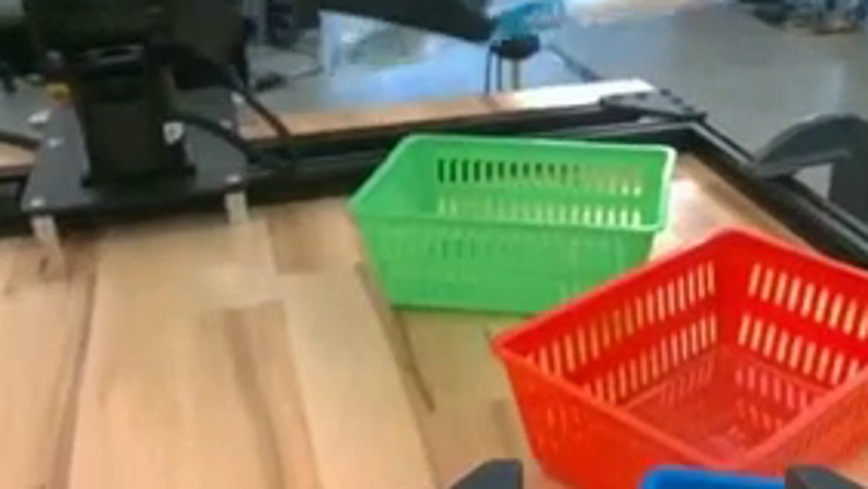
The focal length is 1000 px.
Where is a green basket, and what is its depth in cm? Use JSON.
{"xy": [475, 241], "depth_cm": 47.9}
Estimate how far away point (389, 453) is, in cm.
40.3
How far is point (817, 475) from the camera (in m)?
0.100
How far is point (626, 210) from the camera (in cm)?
56.1
